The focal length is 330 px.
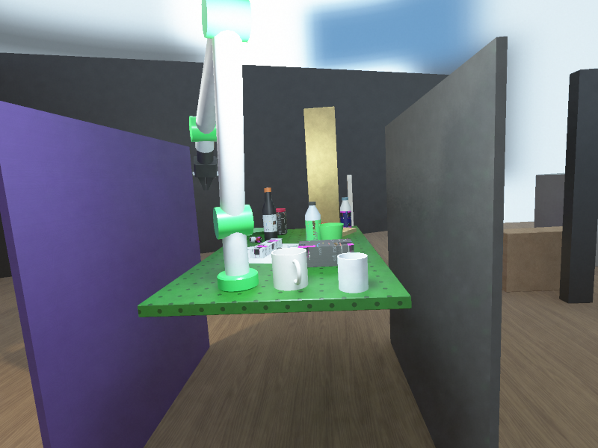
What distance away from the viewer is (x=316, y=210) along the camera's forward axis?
4.112 ft

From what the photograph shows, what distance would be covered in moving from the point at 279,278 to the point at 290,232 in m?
0.86

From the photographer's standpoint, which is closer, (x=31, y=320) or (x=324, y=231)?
(x=31, y=320)

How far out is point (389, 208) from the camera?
5.454ft

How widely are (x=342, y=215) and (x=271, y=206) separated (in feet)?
1.19

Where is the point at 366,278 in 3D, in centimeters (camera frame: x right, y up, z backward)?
(15.3, -12.2, -74.1)

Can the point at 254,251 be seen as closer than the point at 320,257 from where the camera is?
No

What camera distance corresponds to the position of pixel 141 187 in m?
1.25

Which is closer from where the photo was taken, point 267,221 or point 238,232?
point 238,232

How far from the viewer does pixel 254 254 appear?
3.692 ft

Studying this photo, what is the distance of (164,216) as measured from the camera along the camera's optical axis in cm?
142.0

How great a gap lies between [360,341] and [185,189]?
125.4 centimetres

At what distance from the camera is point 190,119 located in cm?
101.7

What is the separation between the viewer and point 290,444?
3.776 feet

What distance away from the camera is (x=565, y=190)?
7.011 feet

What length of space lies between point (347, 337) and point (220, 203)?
1.41 metres

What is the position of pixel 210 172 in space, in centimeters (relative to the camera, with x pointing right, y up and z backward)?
(-31.1, 18.0, -115.3)
